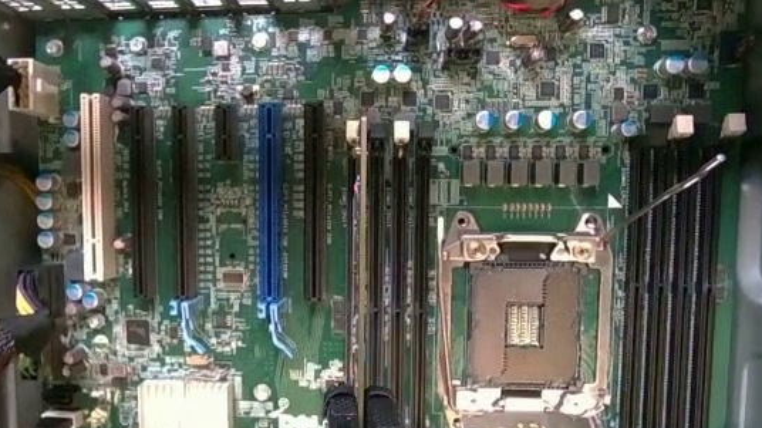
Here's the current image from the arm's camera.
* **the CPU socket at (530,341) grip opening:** 7.8 centimeters
